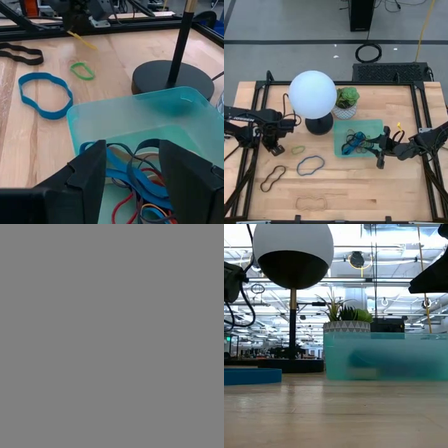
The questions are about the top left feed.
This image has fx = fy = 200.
1. Which one is farther, camera-wise: pixel column 32, row 175 or the bin at column 173, row 115?
bin at column 173, row 115
2. Which one is farther, camera-wise: pixel column 213, row 178 or pixel column 129, row 133?
pixel column 129, row 133
3. Which one is farther, camera-wise: pixel column 43, row 131 or pixel column 44, row 168?
pixel column 43, row 131
